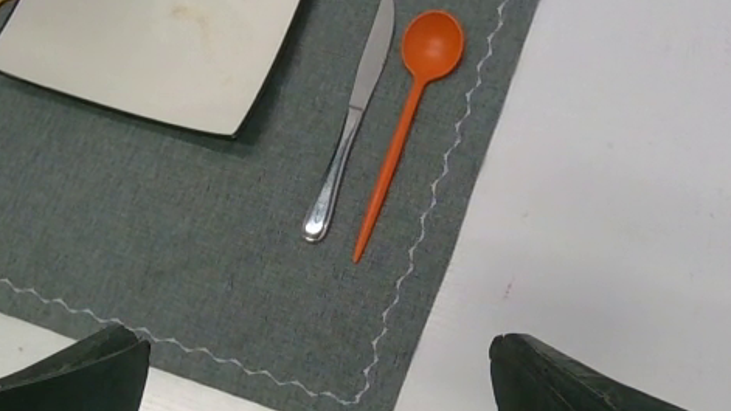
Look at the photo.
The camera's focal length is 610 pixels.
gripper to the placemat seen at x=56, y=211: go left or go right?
left

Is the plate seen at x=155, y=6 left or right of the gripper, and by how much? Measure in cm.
left by 12.4 centimetres

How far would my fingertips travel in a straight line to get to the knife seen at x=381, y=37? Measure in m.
approximately 0.325 metres

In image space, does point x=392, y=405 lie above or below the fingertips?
below

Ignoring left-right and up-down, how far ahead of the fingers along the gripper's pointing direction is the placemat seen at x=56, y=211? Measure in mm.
approximately 226 millimetres

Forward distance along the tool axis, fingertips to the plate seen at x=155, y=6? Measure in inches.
approximately 13.7 inches

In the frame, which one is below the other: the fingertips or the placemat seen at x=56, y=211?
the fingertips

